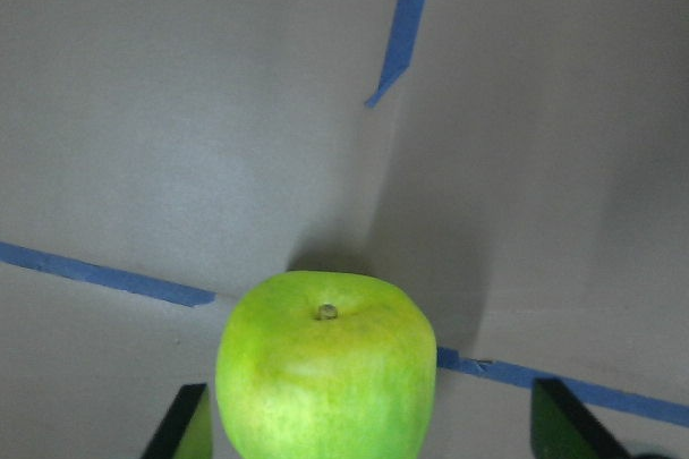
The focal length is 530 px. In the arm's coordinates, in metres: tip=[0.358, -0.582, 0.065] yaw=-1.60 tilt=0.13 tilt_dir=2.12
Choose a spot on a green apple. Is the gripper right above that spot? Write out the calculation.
Green apple: at (326, 373)
Going straight down, the gripper lands at: (368, 389)
Gap right in the picture ~ -0.012 m
Gap up in the picture ~ 0.005 m
Picture right, in the arm's axes = (cos(yaw), sin(yaw)) = (cos(-1.60), sin(-1.60)) = (-0.029, -1.000)
Picture up, in the arm's axes = (-sin(yaw), cos(yaw)) = (1.000, -0.029)
Move = gap right * picture right + gap up * picture up = -0.012 * (-0.029, -1.000) + 0.005 * (1.000, -0.029) = (0.005, 0.012) m
Target = tip + move = (0.358, -0.582) + (0.005, 0.012) = (0.363, -0.570) m
Distance to move = sqrt(0.005**2 + 0.012**2) = 0.013 m
Lined up (within 0.02 m)? 0.013 < 0.02, so yes
